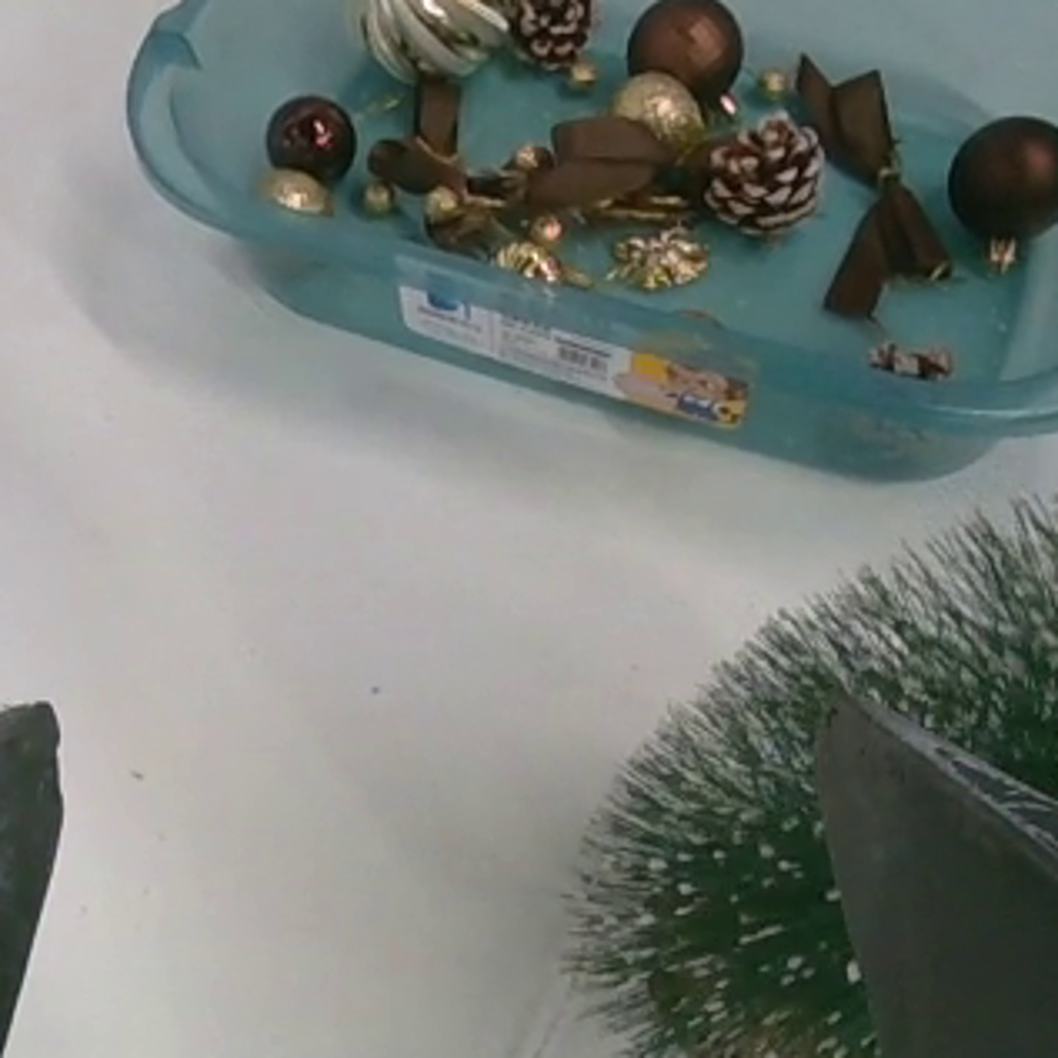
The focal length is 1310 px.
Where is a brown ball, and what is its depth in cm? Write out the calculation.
Location: (689, 35)
Edges: (640, 21), (741, 65)
Size in the image = sqrt((741 - 640)^2 + (65 - 21)^2) = 110 px
Real size ≈ 4.5 cm
Distance from the camera = focal length * real size / size in the image = 1310 * 4.5 / 110 = 53.6 cm
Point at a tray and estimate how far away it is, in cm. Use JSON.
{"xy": [992, 8], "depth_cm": 51.8}
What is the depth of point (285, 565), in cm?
46.4
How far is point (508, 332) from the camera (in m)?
0.446
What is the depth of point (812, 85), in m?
0.555
